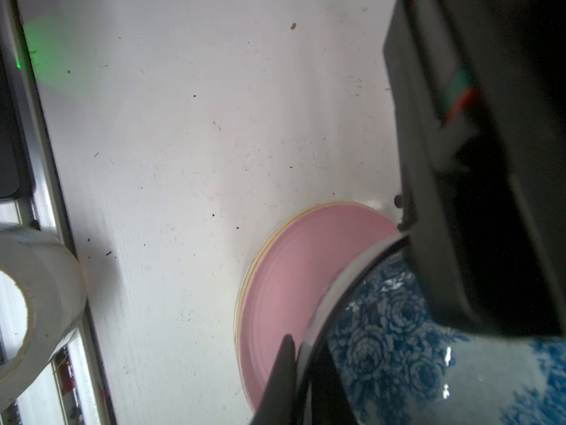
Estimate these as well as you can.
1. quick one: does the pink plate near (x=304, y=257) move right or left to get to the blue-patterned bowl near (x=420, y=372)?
Right
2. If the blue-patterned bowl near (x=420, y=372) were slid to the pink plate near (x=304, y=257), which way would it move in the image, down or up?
Up
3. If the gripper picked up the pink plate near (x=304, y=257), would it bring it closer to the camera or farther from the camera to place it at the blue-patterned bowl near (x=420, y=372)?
Closer
